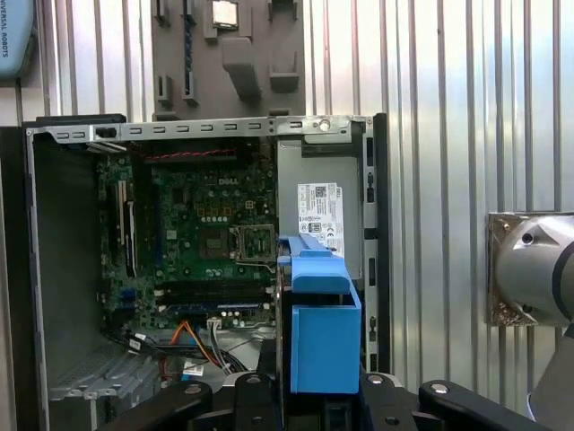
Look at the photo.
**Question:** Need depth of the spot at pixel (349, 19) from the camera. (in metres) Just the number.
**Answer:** 0.494

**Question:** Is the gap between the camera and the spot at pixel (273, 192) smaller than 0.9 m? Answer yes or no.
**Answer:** Yes

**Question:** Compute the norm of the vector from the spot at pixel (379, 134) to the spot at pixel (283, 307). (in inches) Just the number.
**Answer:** 10.0

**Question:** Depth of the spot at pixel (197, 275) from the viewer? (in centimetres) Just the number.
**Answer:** 48.8

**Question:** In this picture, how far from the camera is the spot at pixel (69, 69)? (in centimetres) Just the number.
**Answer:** 49.9

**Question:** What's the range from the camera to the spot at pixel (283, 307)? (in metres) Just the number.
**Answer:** 0.114

